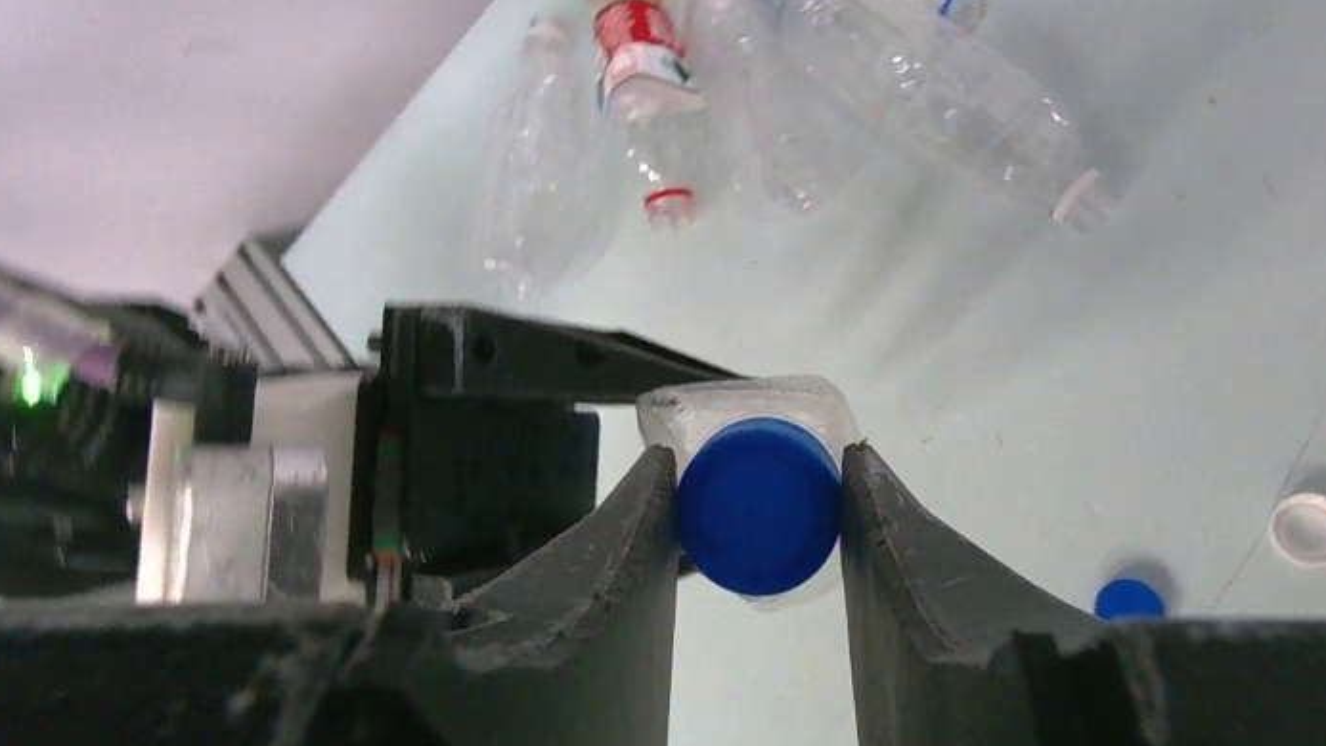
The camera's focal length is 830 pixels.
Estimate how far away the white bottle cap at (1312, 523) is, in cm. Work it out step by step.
Physical size ≈ 3.0 cm
Edges: (1312, 494), (1312, 565)
Size in pixels = 565 − 494 = 71 px
Distance from the camera = focal length × physical size / size in pixels = 830 × 3.0 / 71 = 35.1 cm
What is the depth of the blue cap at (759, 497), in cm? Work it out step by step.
Physical size ≈ 3.0 cm
Edges: (759, 417), (759, 595)
Size in pixels = 595 − 417 = 178 px
Distance from the camera = focal length × physical size / size in pixels = 830 × 3.0 / 178 = 14.0 cm
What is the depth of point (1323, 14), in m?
0.423
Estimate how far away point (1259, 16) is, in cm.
43.5
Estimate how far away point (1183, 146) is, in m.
0.429
